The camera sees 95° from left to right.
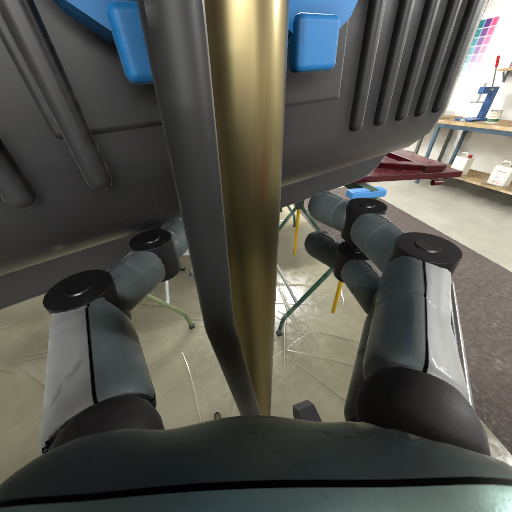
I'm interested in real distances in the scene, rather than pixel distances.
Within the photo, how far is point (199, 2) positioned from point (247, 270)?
61mm

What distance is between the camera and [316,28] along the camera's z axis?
7.1cm

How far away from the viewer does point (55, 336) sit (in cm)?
6.3

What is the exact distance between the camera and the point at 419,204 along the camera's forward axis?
3.038 metres

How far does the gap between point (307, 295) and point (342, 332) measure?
0.405 m

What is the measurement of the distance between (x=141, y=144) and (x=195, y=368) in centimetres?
142.9

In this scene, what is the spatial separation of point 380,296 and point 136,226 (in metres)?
0.093

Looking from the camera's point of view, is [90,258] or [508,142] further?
[508,142]

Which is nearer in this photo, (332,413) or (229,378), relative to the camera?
(229,378)

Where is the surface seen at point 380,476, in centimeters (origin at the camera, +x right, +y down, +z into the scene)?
(1.5, 2.6, 2.7)

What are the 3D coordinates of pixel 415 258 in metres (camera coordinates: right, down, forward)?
(0.046, 0.001, 0.067)

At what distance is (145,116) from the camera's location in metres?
0.071

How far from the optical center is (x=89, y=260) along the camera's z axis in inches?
5.56

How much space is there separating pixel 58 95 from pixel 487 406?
5.767 feet

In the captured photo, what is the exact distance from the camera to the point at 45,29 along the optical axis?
53 millimetres

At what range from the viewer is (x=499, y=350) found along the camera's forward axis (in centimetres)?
135.4

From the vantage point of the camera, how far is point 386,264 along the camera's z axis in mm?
80

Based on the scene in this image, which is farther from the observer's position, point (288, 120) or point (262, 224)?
point (288, 120)

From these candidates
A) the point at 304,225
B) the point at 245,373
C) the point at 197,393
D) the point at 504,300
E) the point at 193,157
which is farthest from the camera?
the point at 304,225

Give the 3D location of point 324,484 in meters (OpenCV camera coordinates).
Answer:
(0.008, 0.026, 0.026)

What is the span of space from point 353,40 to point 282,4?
2.99 inches

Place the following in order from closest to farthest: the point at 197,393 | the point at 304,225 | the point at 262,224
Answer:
the point at 262,224 < the point at 197,393 < the point at 304,225

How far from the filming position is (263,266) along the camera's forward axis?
7.9 cm
